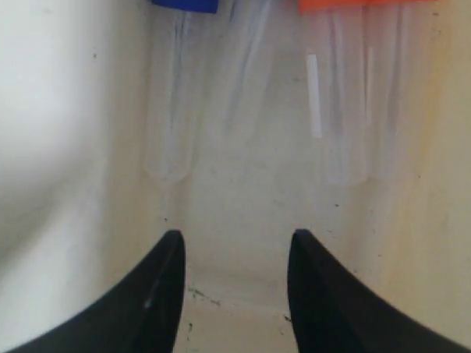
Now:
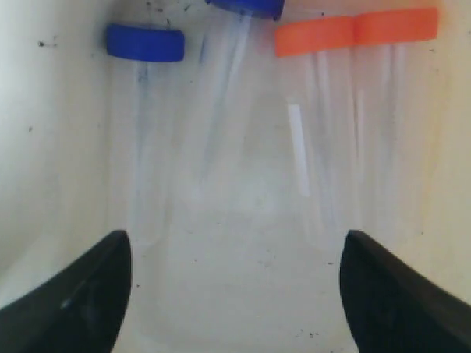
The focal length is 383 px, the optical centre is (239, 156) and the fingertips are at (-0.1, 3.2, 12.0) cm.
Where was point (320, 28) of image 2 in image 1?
out of view
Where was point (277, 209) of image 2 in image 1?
[292, 153]
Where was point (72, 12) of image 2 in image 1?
out of view
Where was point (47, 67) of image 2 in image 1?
[108, 7]
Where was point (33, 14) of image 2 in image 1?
out of view
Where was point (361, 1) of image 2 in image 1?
out of view
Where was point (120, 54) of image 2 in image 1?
[163, 4]
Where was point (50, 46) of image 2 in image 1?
out of view
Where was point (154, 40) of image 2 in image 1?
out of view
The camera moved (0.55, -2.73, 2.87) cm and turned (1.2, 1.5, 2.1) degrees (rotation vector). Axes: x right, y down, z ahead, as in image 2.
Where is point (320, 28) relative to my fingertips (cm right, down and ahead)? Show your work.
In image 1: out of view, so can't triangulate
Estimated depth ≈ 16.7 cm
Right of the camera = (x - centre x) * depth / focal length = (320 - 239) * 16.7 / 383 = 3.5 cm
Down from the camera = (y - centre y) * depth / focal length = (28 - 156) * 16.7 / 383 = -5.6 cm
Offset = (right, down, depth) - fingertips = (3.5, -5.6, 16.7) - (-0.1, 3.2, 12.0) = (3.6, -8.8, 4.7) cm
If I closed now, would that point be between the fingertips? no
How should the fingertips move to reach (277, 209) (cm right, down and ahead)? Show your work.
In image 1: (292, 153)
Lens distortion: small
Corrected for the turn = (292, 153) rotated by (-1.2, -1.5, -2.1) degrees = (282, 159)
Shift in y = 159 - 209 = -50 px
Pixels from centre = 159 - 156 = 3 px
Depth = (focal length * move down - pixels from centre * move ahead) / shift = (383 * (-2.73) - 3 * 2.87) / (-50) = (-1045.59 - 8.61) / (-50) = -1054.2 / (-50) = 21.1 cm
Right of the camera = (x - centre x) * depth / focal length = (277 - 239) * 21.1 / 383 = 2.1 cm
Down from the camera = (y - centre y) * depth / focal length = (209 - 156) * 21.1 / 383 = 2.9 cm
Offset = (right, down, depth) - fingertips = (2.1, 2.9, 21.1) - (-0.1, 3.2, 12.0) = (2.2, -0.3, 9.1) cm
If I closed now, would that point be between the fingertips? no
